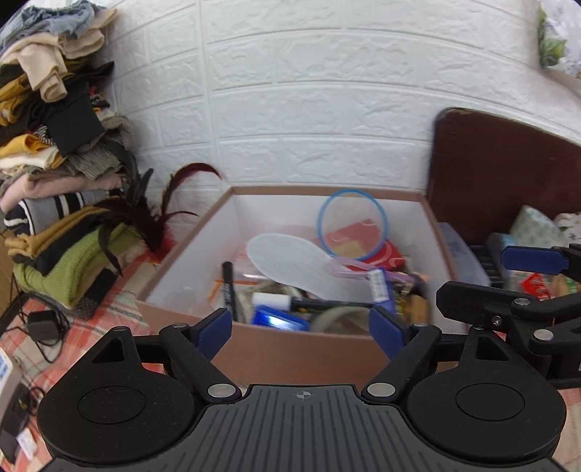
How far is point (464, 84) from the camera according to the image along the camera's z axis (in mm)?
272

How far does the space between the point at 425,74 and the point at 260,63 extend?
0.736 ft

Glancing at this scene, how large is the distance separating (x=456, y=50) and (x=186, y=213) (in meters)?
0.513

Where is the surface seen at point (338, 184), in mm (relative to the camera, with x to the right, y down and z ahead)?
(56, -93, 404)

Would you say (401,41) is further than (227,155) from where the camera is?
No

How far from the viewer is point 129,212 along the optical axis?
33.0 cm

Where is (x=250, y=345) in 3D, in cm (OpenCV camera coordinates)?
(-4.3, 8.4, 21.6)

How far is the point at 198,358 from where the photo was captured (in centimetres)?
7.4

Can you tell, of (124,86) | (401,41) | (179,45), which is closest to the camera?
(401,41)

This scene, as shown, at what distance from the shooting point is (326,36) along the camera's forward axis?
276 millimetres

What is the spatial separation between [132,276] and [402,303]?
1.468 ft

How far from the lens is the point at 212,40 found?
293mm

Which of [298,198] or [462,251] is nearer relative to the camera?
[462,251]

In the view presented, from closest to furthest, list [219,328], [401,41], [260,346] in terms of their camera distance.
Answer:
1. [219,328]
2. [260,346]
3. [401,41]

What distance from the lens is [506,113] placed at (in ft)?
0.904

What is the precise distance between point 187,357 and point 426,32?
408mm

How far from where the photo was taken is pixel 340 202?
0.412 m

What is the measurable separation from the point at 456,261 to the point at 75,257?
1.749 ft

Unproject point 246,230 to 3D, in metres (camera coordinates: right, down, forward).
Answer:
(-0.094, -0.026, 0.460)

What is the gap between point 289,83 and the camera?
1.063 feet

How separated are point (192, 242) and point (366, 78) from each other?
313 mm

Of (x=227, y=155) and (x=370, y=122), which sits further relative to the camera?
(x=227, y=155)

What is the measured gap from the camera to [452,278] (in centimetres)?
23.5
